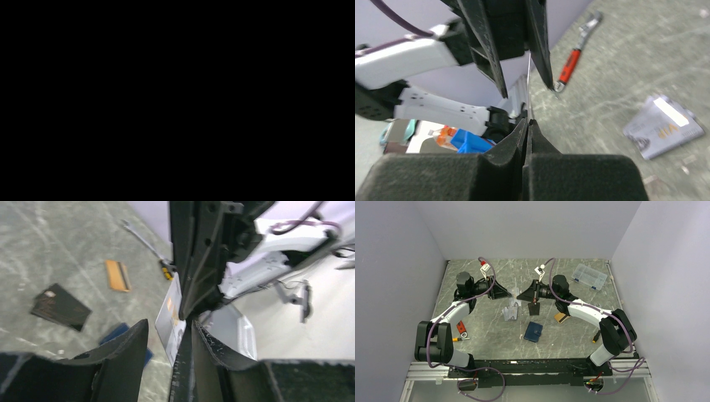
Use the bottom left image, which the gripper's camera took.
Q1. Please estimate how far the raised card at x=170, y=316 lies ahead of the gripper tips along its pointing axis.
A1. 0.7 cm.

